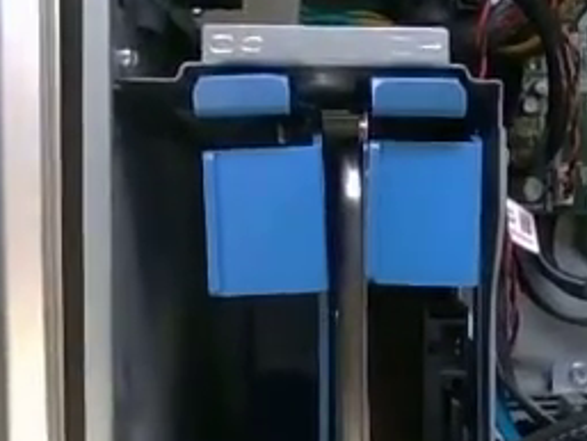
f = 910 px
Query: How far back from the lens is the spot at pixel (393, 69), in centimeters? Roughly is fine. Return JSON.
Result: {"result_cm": 16}
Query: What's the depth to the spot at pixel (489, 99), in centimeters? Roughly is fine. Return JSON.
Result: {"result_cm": 16}
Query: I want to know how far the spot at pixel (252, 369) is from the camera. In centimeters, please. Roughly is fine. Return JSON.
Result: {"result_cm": 30}
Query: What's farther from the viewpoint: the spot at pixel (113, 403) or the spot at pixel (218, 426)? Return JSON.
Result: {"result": "spot at pixel (218, 426)"}
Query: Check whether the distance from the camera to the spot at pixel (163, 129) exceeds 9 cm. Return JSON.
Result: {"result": true}
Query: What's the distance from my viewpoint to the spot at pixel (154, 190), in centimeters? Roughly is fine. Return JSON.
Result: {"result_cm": 18}
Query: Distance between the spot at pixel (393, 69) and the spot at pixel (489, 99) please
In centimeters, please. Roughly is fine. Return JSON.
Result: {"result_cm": 2}
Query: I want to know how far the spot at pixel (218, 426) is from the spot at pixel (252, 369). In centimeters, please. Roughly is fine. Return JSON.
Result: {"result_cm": 2}
